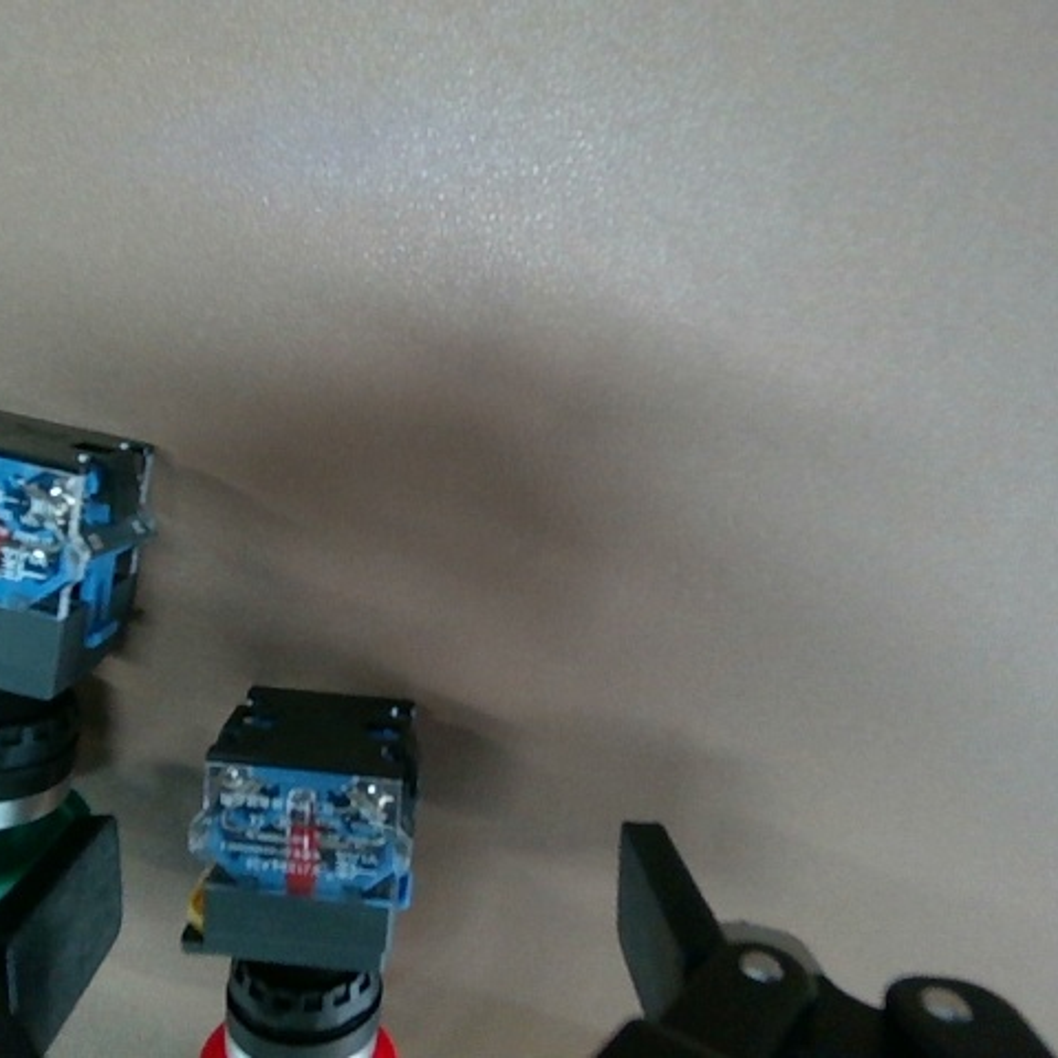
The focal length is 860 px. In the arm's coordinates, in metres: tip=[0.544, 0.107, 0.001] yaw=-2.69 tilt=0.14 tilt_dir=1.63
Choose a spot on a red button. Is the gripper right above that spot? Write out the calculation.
Red button: at (300, 827)
Spot straight below the gripper: (377, 842)
Error right in the image ≈ -0.010 m
Error up in the image ≈ 0.018 m
Image right, in the arm's axes = (cos(yaw), sin(yaw)) = (cos(-2.69), sin(-2.69)) = (-0.900, -0.436)
Image up, in the arm's axes = (-sin(yaw), cos(yaw)) = (0.436, -0.900)
Move = error right × image right + error up × image up = -0.010 × (-0.900, -0.436) + 0.018 × (0.436, -0.900) = (0.017, -0.012) m
Goal = tip + move = (0.544, 0.107) + (0.017, -0.012) = (0.561, 0.095) m
Distance to move = √(0.017² + (-0.012)²) = 0.021 m
Lined up (within 0.02 m)? 0.021 ≥ 0.02, so no
